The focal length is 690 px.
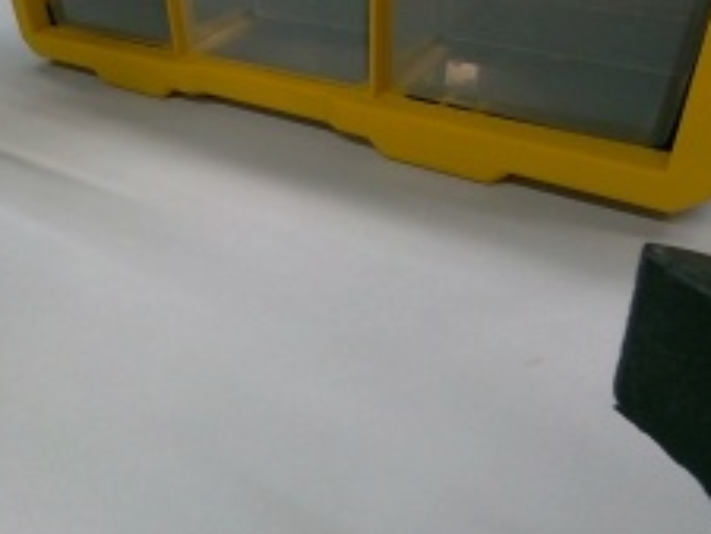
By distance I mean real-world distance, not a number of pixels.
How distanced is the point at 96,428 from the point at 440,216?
0.504ft

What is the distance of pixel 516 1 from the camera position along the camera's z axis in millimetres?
264

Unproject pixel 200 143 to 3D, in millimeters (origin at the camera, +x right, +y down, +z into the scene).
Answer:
(-77, -61, 333)

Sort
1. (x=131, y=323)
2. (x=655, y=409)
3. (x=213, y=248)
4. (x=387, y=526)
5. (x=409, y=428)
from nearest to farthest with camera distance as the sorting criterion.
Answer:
(x=655, y=409) → (x=387, y=526) → (x=409, y=428) → (x=131, y=323) → (x=213, y=248)

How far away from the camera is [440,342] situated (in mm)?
228

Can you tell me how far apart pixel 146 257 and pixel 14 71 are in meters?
0.24

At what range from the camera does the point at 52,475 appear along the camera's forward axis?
18.9cm

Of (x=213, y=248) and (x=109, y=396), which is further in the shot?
(x=213, y=248)

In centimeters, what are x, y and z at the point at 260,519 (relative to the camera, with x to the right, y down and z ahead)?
(-2.5, 6.5, 18.0)

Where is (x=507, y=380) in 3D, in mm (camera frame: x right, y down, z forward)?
(43, 33, 216)

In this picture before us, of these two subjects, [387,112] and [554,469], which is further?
[387,112]

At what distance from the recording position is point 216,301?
24.4 centimetres

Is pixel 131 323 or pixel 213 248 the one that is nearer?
pixel 131 323

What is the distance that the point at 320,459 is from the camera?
19.4 centimetres

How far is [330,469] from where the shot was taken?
192mm

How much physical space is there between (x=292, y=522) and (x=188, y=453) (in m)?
0.04

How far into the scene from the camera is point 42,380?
0.705ft

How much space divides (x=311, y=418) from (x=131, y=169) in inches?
6.74

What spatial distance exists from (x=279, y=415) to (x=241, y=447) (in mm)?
15

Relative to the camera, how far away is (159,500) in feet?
0.60

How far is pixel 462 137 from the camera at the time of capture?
29.0 cm

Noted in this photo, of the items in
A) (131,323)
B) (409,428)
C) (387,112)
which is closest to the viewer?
(409,428)

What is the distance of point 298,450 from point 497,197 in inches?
5.66
